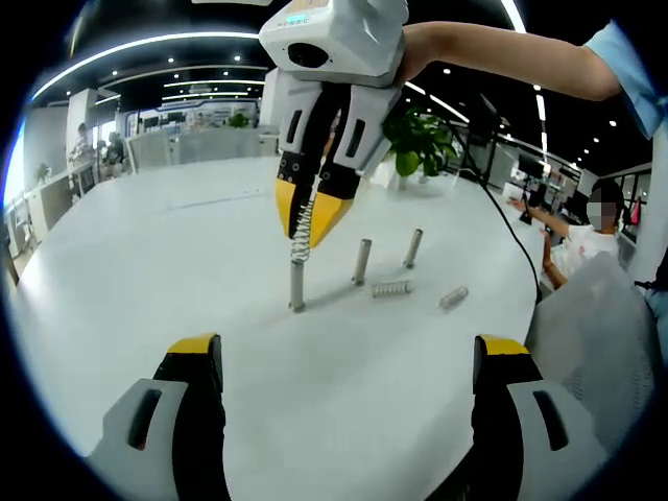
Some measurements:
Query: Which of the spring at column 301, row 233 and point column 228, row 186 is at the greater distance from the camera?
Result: point column 228, row 186
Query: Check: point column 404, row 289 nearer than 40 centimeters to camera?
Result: yes
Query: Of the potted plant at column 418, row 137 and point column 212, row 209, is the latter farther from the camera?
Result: no
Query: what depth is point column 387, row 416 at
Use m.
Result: around 0.125 meters
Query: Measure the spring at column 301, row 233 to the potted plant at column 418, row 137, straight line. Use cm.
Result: around 57.6 centimeters
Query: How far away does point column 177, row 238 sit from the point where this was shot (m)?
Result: around 0.283 meters
